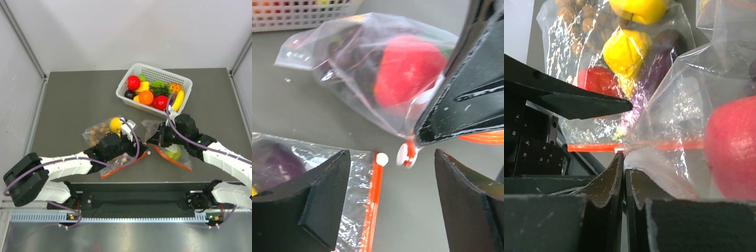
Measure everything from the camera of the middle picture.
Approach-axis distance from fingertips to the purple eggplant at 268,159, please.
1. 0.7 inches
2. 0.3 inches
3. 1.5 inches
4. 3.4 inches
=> 1. 0.7 inches
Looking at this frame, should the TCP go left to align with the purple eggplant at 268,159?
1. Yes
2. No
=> 1. Yes
